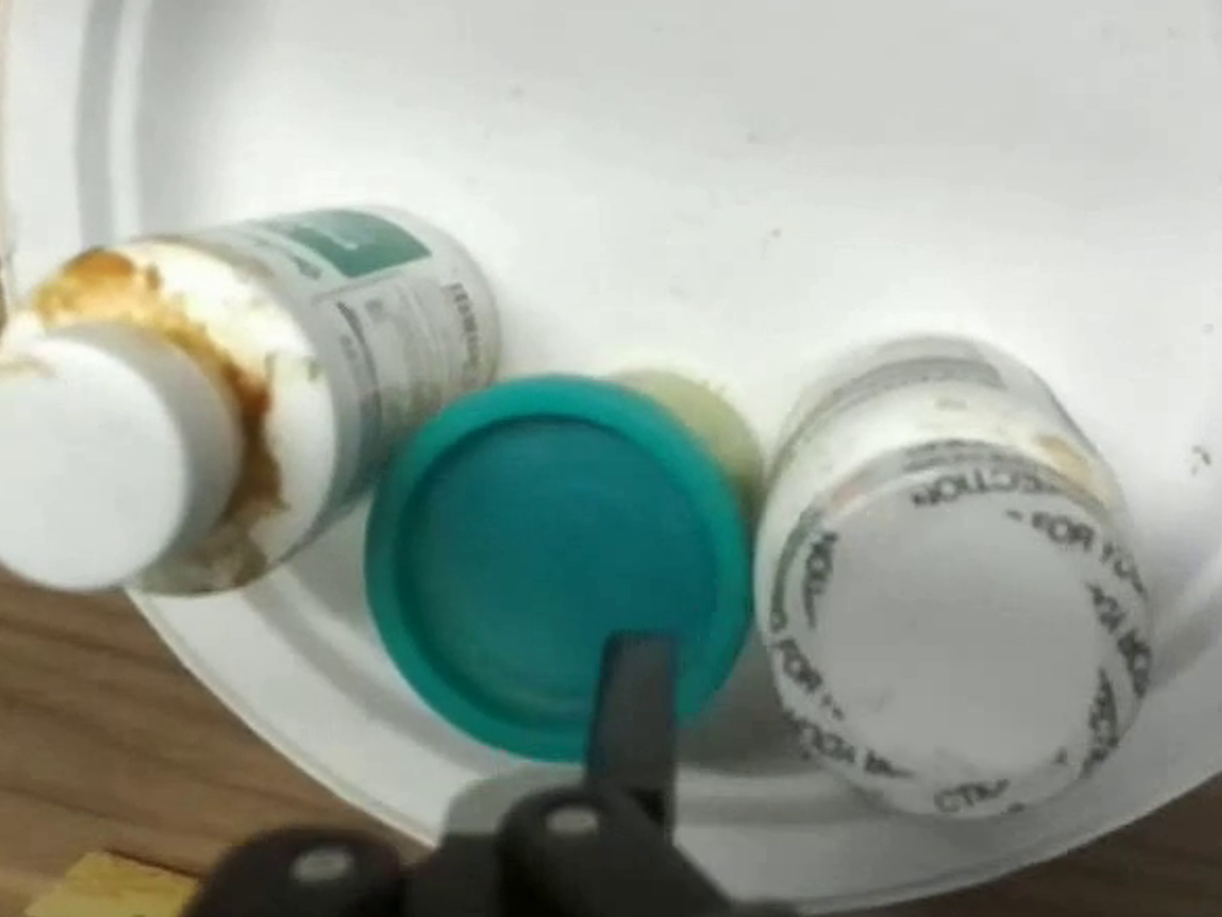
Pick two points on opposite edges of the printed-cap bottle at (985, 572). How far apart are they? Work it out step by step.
Actual size: about 3.9 cm
Edge pixels: (761, 638), (1122, 533)
Size in the image = sqrt((1122 - 761)^2 + (638 - 533)^2) = 376 px
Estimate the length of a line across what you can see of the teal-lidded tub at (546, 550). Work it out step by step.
Actual size: about 5.1 cm
Edge pixels: (377, 626), (741, 504)
Size in the image = sqrt((741 - 377)^2 + (626 - 504)^2) = 384 px
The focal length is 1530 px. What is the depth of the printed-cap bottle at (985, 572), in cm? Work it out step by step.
Distance = focal length * actual size / size in the image = 1530 * 3.9 / 376 = 15.9 cm
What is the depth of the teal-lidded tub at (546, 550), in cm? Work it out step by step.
Distance = focal length * actual size / size in the image = 1530 * 5.1 / 384 = 20.3 cm
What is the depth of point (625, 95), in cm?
23.3
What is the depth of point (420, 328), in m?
0.21
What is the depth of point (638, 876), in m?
0.11
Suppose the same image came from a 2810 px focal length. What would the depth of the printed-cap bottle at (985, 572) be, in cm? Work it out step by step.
Distance = focal length * actual size / size in the image = 2810 * 3.9 / 376 = 29.1 cm
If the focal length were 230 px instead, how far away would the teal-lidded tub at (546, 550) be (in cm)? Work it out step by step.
Distance = focal length * actual size / size in the image = 230 * 5.1 / 384 = 3.1 cm
